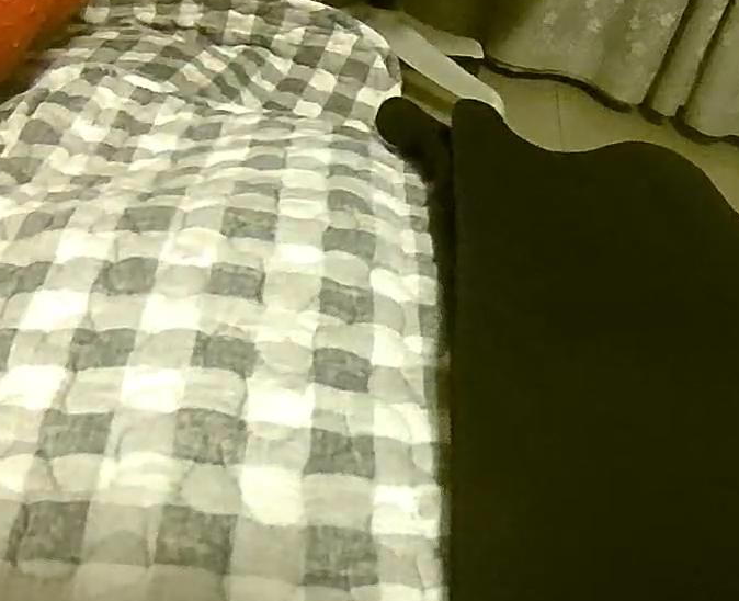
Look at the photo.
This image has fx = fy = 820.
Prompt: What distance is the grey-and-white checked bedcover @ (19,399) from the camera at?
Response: 19.8 centimetres

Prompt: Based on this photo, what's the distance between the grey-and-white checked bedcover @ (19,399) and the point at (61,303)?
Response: 3.9 centimetres

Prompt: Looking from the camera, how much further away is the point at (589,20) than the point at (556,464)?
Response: 151.0 centimetres

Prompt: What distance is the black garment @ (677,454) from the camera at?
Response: 21.6 centimetres

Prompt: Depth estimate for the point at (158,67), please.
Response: 42.3 centimetres

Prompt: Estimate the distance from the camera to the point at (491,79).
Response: 173.5 centimetres

